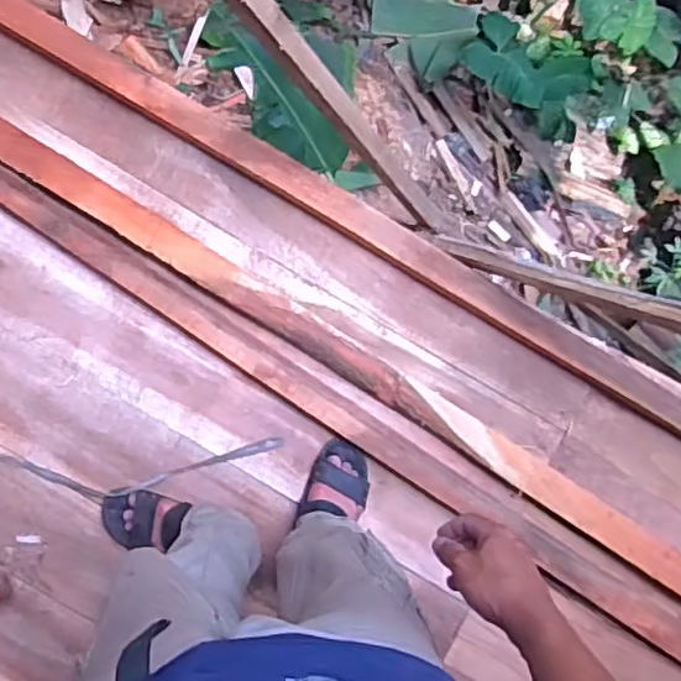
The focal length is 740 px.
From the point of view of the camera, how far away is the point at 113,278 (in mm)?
1272

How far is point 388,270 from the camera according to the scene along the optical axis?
135.1 cm

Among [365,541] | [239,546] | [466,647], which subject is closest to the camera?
[365,541]

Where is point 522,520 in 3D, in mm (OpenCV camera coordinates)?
(318, 318, 1392)

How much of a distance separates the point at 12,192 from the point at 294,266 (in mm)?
524

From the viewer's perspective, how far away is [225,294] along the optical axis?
1.302 m

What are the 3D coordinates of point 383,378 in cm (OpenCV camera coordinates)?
(7.1, 6.3, 132.9)

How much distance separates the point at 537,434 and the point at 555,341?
0.173 meters

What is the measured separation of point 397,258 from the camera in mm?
1330

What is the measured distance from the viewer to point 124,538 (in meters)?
1.264

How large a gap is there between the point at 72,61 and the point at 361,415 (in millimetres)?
821

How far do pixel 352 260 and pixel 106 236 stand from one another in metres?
0.445

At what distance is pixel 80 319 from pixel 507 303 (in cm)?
77.4

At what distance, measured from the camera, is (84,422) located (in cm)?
128.1

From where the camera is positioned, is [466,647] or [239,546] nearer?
[239,546]

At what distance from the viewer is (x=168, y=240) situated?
127.8 cm

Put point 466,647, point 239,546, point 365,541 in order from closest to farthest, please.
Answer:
point 365,541
point 239,546
point 466,647

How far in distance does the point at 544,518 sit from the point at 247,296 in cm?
66.3

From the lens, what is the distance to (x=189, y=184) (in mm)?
1315

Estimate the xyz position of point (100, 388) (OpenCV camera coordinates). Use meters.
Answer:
(-0.432, 0.083, 1.287)

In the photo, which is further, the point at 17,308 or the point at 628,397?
the point at 628,397

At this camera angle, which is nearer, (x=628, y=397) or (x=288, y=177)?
(x=288, y=177)

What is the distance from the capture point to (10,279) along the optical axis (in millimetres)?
1256
